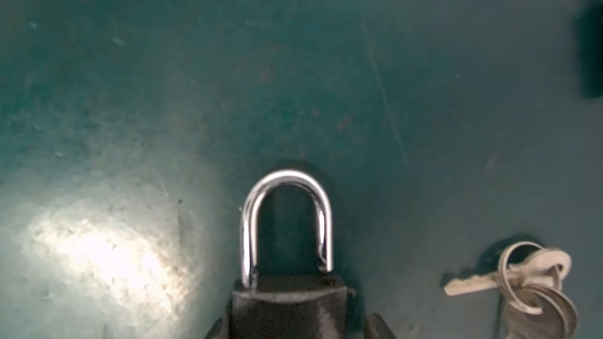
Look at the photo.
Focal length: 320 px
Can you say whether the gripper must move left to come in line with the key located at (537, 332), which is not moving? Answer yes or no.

no

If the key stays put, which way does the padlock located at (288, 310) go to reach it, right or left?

right

